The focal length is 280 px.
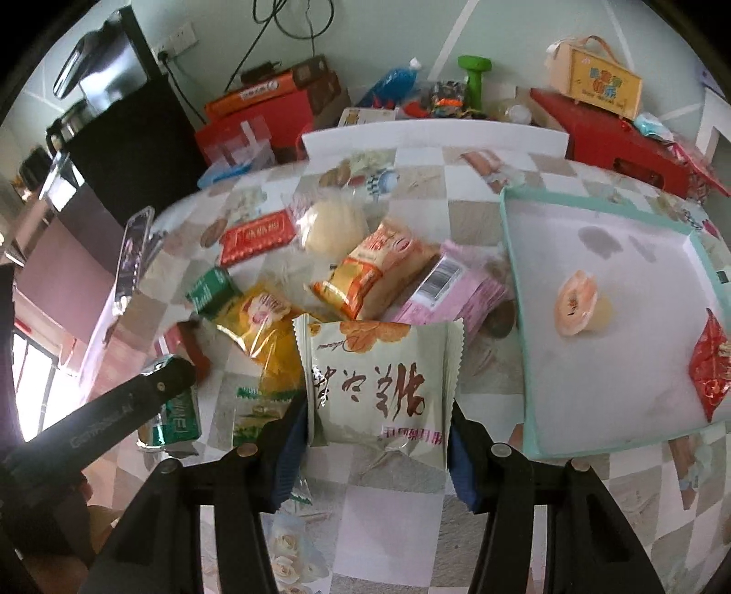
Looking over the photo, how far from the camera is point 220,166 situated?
1.474ft

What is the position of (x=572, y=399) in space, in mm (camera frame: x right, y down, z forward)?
(139, 53, 152)

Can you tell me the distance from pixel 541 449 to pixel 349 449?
12.7cm

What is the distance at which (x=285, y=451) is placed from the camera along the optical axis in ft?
0.26

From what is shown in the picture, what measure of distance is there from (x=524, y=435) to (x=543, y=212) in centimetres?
21.5

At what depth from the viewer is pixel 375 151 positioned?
0.34m

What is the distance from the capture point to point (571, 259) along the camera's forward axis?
20.4cm

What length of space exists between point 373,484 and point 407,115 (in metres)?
0.58

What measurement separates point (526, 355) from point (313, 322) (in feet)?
0.41

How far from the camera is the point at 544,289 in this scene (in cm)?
19.6

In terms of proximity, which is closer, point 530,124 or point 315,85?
point 530,124

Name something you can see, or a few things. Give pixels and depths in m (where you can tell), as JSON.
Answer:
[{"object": "yellow packet", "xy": [261, 320], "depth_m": 0.182}, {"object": "pink packet", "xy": [452, 288], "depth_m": 0.169}, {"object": "orange packet", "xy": [379, 270], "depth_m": 0.190}, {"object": "mint-rimmed white tray", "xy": [516, 254]}, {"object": "jelly cup", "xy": [580, 304], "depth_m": 0.151}, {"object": "red packet", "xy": [711, 370]}]

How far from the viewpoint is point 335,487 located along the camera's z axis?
160mm

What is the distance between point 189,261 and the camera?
0.30 metres

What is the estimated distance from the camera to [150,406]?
9.3 cm

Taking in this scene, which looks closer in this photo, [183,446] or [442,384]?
[442,384]

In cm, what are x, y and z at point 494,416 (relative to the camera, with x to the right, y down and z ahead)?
(8.1, 6.1, 16.3)

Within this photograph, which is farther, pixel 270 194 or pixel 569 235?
pixel 270 194
